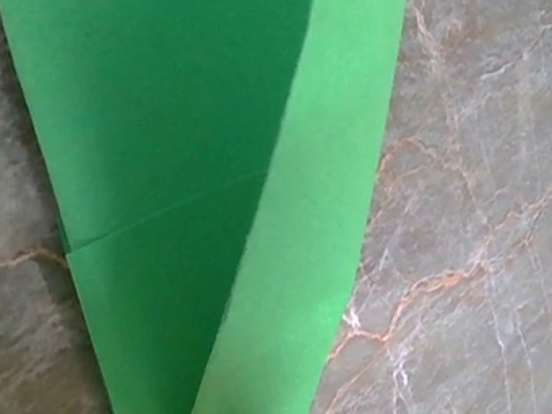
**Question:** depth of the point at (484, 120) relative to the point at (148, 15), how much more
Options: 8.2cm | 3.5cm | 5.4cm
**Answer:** 5.4cm

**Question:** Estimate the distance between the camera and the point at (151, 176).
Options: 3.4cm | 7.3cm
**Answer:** 7.3cm

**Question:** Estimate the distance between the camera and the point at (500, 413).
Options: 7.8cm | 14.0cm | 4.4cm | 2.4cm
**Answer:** 14.0cm

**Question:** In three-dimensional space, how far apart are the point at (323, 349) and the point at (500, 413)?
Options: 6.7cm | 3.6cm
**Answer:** 6.7cm

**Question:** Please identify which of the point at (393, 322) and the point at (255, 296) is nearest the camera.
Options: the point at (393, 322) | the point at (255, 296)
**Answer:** the point at (255, 296)

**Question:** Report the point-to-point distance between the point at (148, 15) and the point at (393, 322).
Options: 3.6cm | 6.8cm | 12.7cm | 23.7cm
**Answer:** 6.8cm

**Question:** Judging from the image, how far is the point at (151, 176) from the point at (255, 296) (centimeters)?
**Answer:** 2.1cm

